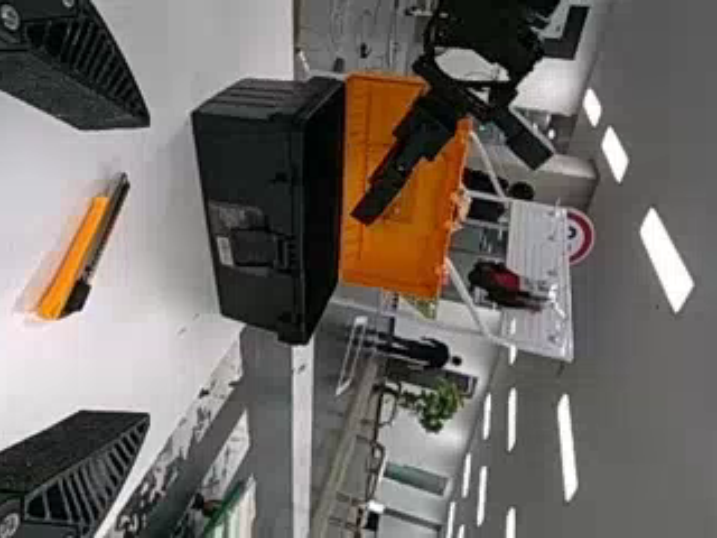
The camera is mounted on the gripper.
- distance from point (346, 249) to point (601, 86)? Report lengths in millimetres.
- 6602 millimetres
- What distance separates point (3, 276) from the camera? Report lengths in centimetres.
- 36.1 centimetres
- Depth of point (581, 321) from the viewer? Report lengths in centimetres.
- 566.4 centimetres
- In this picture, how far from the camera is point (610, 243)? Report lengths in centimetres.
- 517.0 centimetres
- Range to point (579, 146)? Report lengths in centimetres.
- 690.7 centimetres
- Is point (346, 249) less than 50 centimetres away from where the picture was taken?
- nope
